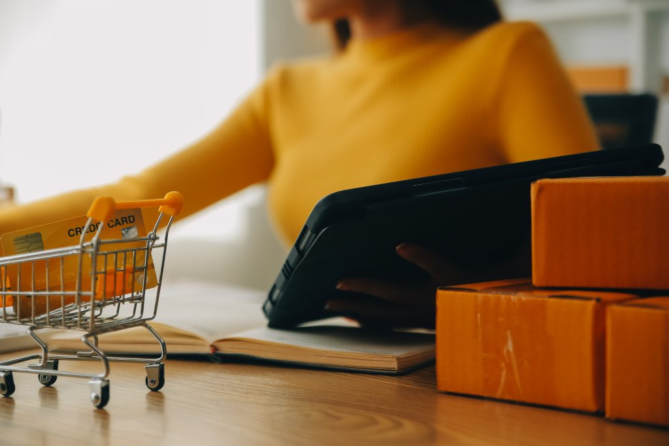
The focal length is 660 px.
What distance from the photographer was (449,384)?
0.51m

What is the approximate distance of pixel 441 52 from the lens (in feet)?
3.93

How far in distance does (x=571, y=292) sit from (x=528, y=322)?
4 centimetres

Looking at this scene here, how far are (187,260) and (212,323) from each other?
192 cm

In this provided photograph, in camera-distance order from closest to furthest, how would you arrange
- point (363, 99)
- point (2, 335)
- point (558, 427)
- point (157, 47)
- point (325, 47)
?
point (558, 427)
point (2, 335)
point (363, 99)
point (157, 47)
point (325, 47)

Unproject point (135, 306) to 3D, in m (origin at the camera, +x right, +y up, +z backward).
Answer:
(-0.16, -0.07, -0.54)

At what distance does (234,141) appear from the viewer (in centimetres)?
129

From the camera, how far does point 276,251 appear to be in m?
2.66

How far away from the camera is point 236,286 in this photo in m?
2.59

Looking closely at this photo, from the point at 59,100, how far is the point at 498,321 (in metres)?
1.82

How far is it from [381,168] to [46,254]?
706 mm

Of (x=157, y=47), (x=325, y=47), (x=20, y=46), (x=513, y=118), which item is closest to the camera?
(x=513, y=118)

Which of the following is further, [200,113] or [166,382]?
[200,113]

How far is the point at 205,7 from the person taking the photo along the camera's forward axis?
2.45 meters

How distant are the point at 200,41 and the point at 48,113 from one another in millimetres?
684

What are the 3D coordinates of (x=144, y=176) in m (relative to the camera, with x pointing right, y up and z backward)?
(-0.29, 0.07, -1.01)

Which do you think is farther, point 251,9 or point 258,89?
point 251,9

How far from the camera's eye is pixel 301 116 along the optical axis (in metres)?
1.31

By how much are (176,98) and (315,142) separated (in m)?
1.23

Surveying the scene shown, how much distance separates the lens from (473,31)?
3.99 ft

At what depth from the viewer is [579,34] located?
7.83ft

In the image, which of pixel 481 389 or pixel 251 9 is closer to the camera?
pixel 481 389

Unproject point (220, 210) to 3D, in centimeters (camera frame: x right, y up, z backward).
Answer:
(-46, 5, -266)
